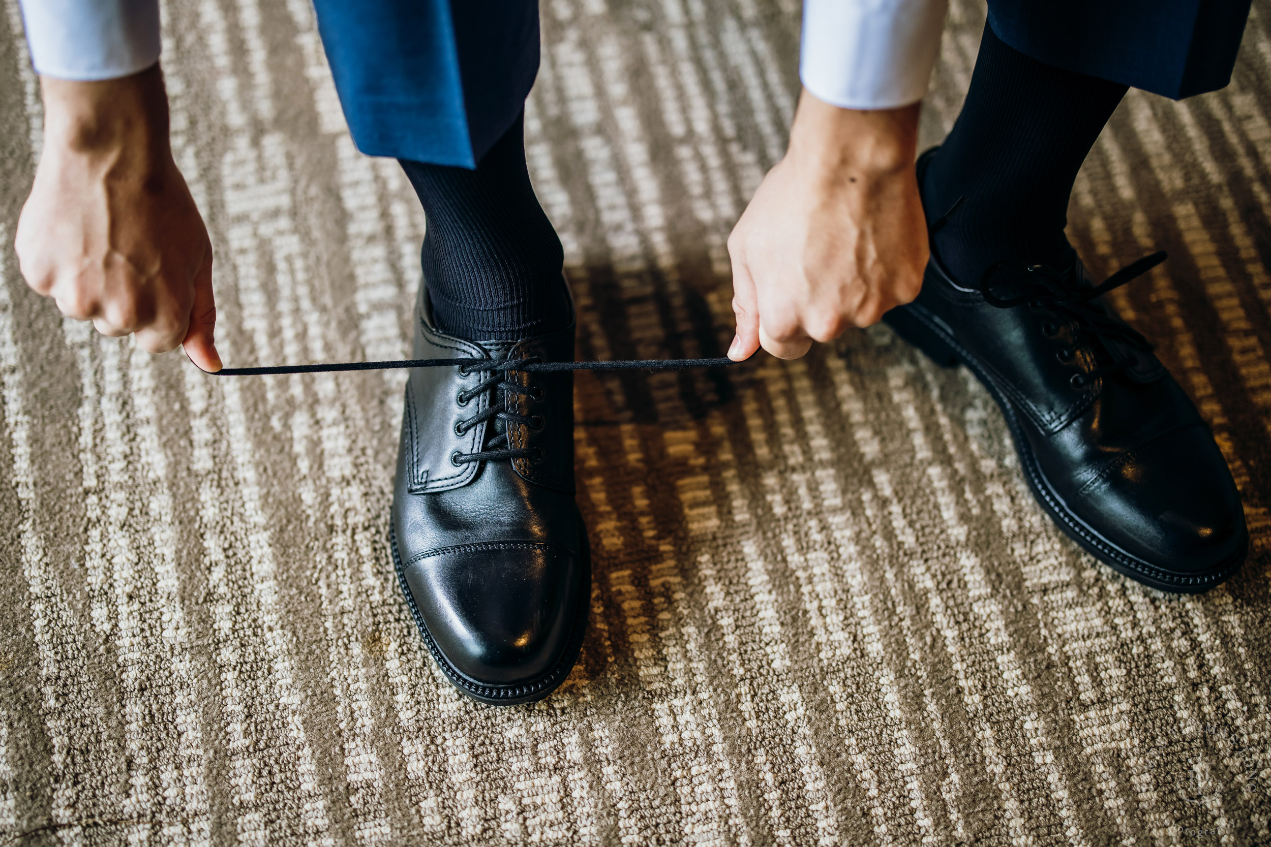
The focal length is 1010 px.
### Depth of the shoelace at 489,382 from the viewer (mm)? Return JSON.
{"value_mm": 541}

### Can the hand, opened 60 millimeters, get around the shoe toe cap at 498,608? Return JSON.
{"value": false}

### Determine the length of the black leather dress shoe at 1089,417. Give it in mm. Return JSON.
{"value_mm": 293}

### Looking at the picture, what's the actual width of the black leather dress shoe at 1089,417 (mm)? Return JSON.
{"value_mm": 99}

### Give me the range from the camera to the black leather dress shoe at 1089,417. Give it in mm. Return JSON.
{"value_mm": 568}

